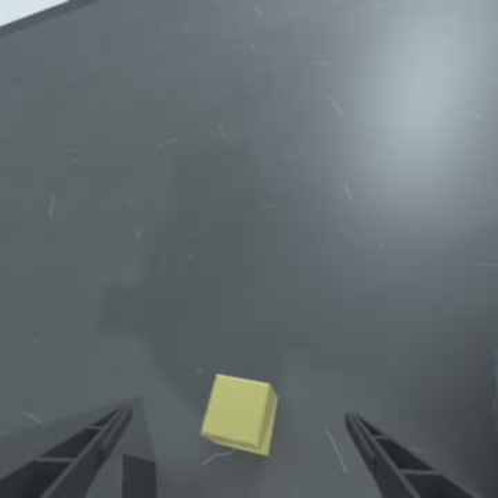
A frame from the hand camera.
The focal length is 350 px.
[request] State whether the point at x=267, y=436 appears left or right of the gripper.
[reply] Right.
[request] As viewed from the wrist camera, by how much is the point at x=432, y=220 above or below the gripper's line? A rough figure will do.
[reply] 8 cm up.
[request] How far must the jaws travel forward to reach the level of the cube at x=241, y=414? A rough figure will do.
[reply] 2 cm.
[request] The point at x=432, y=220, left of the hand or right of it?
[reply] Right.
